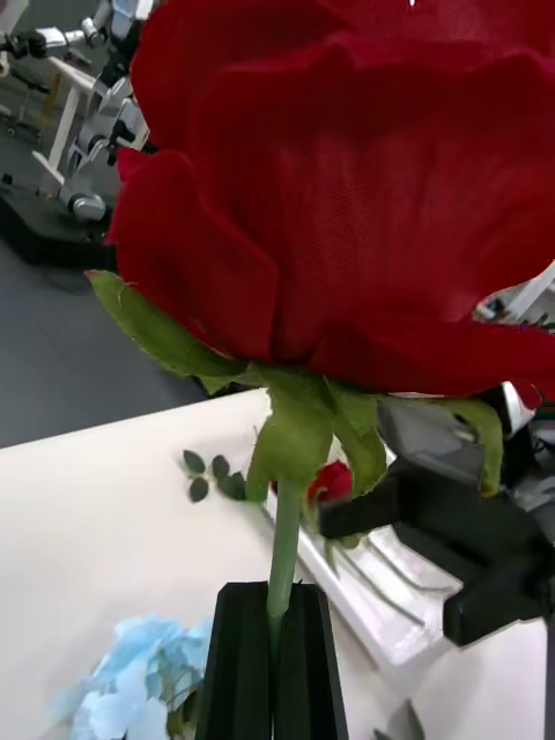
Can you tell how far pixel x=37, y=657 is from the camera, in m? 0.40 m
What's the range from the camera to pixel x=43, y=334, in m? 2.03 m
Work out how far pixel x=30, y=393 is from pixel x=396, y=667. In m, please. 1.62 m
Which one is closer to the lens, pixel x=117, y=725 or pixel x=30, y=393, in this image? Pixel x=117, y=725
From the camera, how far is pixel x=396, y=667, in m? 0.55 m
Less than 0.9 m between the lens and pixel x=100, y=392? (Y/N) N
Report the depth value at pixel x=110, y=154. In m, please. 2.56 m
